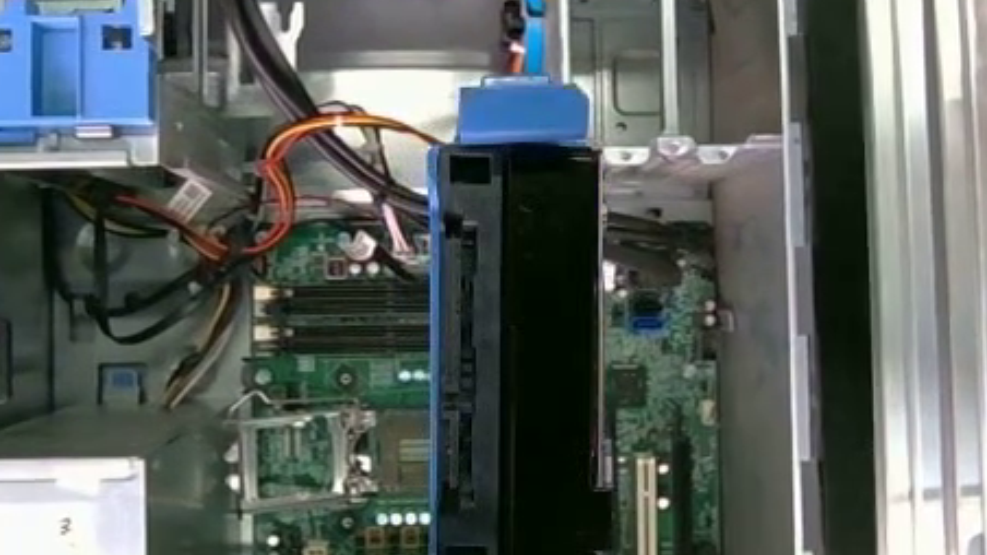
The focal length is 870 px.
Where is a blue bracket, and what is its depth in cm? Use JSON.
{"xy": [14, 73], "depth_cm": 30.1}
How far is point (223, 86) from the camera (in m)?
0.403
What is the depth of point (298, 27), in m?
0.415
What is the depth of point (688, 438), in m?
0.451
